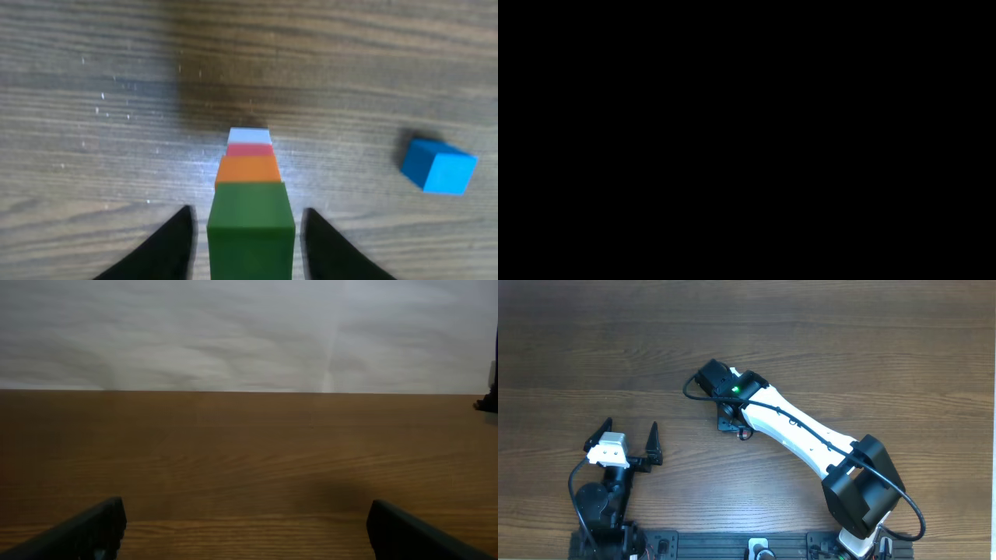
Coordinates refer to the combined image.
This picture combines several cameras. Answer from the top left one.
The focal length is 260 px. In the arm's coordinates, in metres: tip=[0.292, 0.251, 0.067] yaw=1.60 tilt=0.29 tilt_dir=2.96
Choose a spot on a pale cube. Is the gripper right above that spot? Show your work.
Pale cube: at (249, 136)
Spot straight below the gripper: (249, 217)
Gap right in the image ~ -0.001 m
Gap up in the image ~ 0.014 m
Image right, in the arm's axes = (cos(yaw), sin(yaw)) = (cos(1.60), sin(1.60)) = (-0.029, 1.000)
Image up, in the arm's axes = (-sin(yaw), cos(yaw)) = (-1.000, -0.029)
Move = gap right * image right + gap up * image up = -0.001 * (-0.029, 1.000) + 0.014 * (-1.000, -0.029) = (-0.014, -0.001) m
New position = tip + move = (0.292, 0.251) + (-0.014, -0.001) = (0.278, 0.250) m
Length of the move = sqrt((-0.014)**2 + (-0.001)**2) = 0.014 m
Lined up (within 0.02 m)? 0.014 < 0.02, so yes
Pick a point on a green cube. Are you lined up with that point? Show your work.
Green cube: at (250, 226)
Spot straight below the gripper: (249, 217)
Gap right in the image ~ 0.001 m
Gap up in the image ~ 0.011 m (measured in the arm's xy plane; from this camera angle, the point appears below the landing spot)
Image right, in the arm's axes = (cos(yaw), sin(yaw)) = (cos(1.60), sin(1.60)) = (-0.029, 1.000)
Image up, in the arm's axes = (-sin(yaw), cos(yaw)) = (-1.000, -0.029)
Move = gap right * image right + gap up * image up = 0.001 * (-0.029, 1.000) + 0.011 * (-1.000, -0.029) = (-0.011, 0.001) m
New position = tip + move = (0.292, 0.251) + (-0.011, 0.001) = (0.281, 0.252) m
Length of the move = sqrt((-0.011)**2 + 0.001**2) = 0.011 m
Lined up (within 0.02 m)? 0.011 < 0.02, so yes
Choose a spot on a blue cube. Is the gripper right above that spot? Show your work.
Blue cube: at (438, 168)
Spot straight below the gripper: (249, 217)
Gap right in the image ~ 0.114 m
Gap up in the image ~ -0.007 m (measured in the arm's xy plane; from this camera angle, the point appears above the landing spot)
Image right, in the arm's axes = (cos(yaw), sin(yaw)) = (cos(1.60), sin(1.60)) = (-0.029, 1.000)
Image up, in the arm's axes = (-sin(yaw), cos(yaw)) = (-1.000, -0.029)
Move = gap right * image right + gap up * image up = 0.114 * (-0.029, 1.000) + (-0.007) * (-1.000, -0.029) = (0.004, 0.114) m
New position = tip + move = (0.292, 0.251) + (0.004, 0.114) = (0.296, 0.365) m
Length of the move = sqrt(0.004**2 + 0.114**2) = 0.114 m
Lined up (within 0.02 m)? 0.114 >= 0.02, so no
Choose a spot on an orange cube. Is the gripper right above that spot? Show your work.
Orange cube: at (249, 168)
Spot straight below the gripper: (249, 217)
Gap right in the image ~ 0.000 m
Gap up in the image ~ 0.013 m
Image right, in the arm's axes = (cos(yaw), sin(yaw)) = (cos(1.60), sin(1.60)) = (-0.029, 1.000)
Image up, in the arm's axes = (-sin(yaw), cos(yaw)) = (-1.000, -0.029)
Move = gap right * image right + gap up * image up = 0.000 * (-0.029, 1.000) + 0.013 * (-1.000, -0.029) = (-0.013, 0.000) m
New position = tip + move = (0.292, 0.251) + (-0.013, 0.000) = (0.279, 0.251) m
Length of the move = sqrt((-0.013)**2 + 0.000**2) = 0.013 m
Lined up (within 0.02 m)? 0.013 < 0.02, so yes
